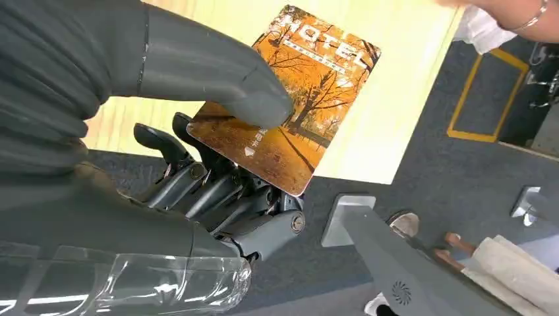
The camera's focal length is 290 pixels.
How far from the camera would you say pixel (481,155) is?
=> 2.09 m or so.
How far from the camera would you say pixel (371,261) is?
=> 1.33 m or so.
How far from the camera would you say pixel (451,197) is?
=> 2.11 m or so.
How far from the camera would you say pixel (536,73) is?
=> 2.01 m or so.
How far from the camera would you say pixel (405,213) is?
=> 1.85 m or so.
